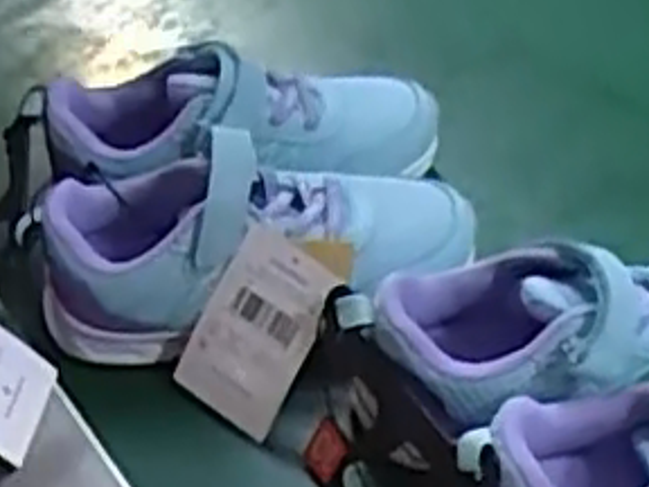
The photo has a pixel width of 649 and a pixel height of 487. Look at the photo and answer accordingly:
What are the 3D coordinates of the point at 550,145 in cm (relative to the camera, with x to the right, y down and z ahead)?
(11.2, -4.9, 65.0)

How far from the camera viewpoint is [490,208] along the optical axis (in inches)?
24.18

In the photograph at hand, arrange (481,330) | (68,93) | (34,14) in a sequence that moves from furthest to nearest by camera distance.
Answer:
1. (34,14)
2. (68,93)
3. (481,330)

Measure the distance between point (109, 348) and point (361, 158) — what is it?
0.147 metres

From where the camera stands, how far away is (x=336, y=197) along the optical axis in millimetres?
552

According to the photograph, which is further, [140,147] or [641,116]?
[641,116]

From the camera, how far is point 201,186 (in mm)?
537

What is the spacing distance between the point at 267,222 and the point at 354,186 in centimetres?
5.3

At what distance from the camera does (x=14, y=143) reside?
1.937 feet

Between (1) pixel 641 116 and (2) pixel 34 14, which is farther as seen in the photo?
(2) pixel 34 14

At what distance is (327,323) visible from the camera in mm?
505

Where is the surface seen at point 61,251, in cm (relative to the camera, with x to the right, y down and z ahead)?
(-10.9, 0.3, 53.1)

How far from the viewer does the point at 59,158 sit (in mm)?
588

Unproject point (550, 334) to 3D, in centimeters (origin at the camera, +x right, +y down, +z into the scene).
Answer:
(8.2, 3.3, 47.5)

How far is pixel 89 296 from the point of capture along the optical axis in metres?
0.533

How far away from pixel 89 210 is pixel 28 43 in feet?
0.734

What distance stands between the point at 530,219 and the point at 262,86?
145mm

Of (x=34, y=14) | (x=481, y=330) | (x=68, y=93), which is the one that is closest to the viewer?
(x=481, y=330)

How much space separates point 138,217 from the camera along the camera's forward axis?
551mm

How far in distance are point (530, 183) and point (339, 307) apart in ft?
0.565

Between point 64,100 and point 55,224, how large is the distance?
0.297 feet

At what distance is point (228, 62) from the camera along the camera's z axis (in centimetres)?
55.9
